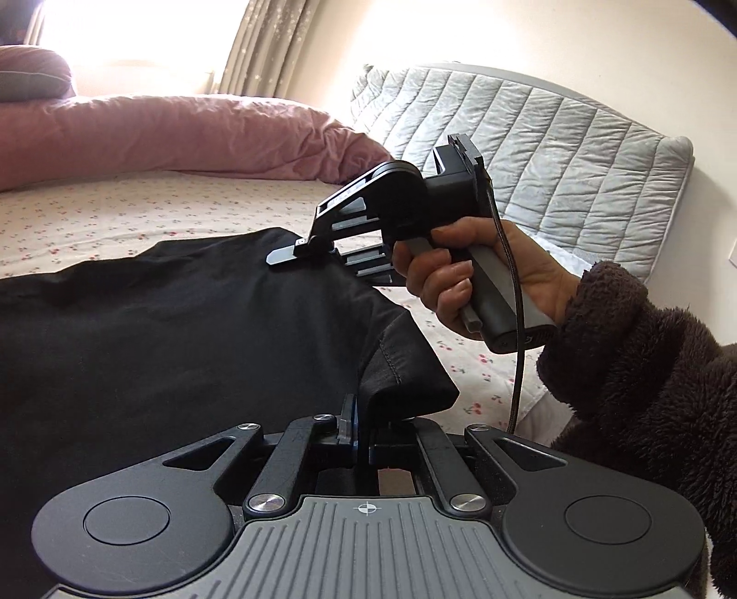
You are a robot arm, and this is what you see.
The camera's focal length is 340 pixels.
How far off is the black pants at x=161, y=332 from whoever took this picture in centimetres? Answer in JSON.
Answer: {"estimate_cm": 21}
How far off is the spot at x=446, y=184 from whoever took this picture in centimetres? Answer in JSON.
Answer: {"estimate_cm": 22}
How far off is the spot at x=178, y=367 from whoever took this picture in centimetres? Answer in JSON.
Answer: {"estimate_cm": 19}
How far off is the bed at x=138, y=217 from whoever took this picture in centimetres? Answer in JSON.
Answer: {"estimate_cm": 39}
